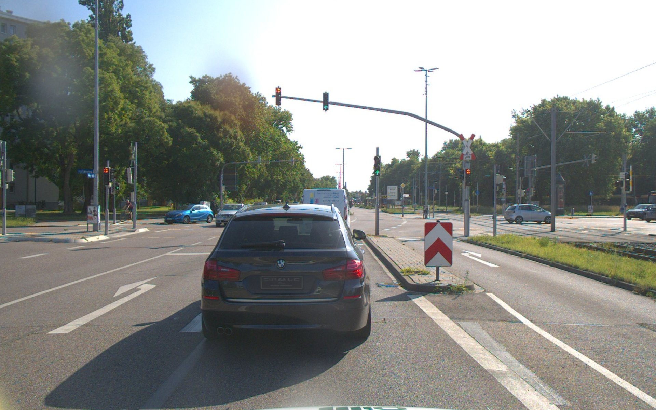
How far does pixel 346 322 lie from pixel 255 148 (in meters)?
62.9

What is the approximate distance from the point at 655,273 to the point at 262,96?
200 feet

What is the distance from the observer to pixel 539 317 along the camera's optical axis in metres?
7.57

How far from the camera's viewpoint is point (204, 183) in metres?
60.5

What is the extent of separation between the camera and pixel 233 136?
58720 millimetres

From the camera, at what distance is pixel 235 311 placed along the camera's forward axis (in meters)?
5.25

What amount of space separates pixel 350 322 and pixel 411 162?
5.17 m

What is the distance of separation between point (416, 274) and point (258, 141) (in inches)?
2261

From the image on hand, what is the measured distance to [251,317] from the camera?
5213 mm

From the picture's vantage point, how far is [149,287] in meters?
10.1

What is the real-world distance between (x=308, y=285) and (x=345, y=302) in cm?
39

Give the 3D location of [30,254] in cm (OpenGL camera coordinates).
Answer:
(-960, -160, -1751)

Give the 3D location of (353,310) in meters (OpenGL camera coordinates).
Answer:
(0.19, -0.98, -5.23)

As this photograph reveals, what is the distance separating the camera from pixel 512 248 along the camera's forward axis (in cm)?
1811

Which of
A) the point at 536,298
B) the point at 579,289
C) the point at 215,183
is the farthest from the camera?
the point at 215,183

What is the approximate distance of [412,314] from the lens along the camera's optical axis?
6971mm

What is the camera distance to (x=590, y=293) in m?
9.63

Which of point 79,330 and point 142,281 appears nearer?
point 79,330

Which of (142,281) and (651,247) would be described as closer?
(142,281)

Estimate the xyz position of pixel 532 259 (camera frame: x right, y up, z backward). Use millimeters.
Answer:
(5643, -1569, -15648)

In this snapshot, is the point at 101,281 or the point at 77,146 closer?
the point at 101,281

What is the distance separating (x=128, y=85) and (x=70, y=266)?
145 feet

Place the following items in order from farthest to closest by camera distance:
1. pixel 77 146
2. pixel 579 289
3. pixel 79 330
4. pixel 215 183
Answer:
pixel 215 183
pixel 77 146
pixel 579 289
pixel 79 330
